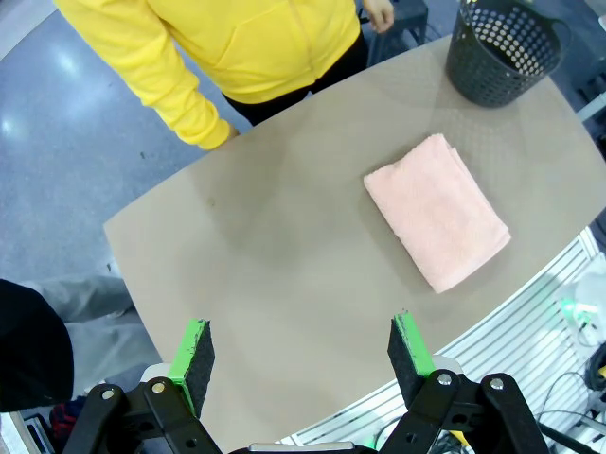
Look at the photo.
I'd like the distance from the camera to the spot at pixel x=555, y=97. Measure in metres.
0.701 m, roughly.
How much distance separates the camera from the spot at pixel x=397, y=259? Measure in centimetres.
It's about 65.7 cm away.
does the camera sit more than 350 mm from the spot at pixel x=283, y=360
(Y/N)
Y
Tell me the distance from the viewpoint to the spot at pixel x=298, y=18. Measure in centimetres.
Its depth is about 52.7 cm.
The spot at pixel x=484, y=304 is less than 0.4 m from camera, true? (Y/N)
N
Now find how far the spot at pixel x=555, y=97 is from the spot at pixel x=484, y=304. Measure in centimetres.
Roughly 60.3 cm in a straight line.
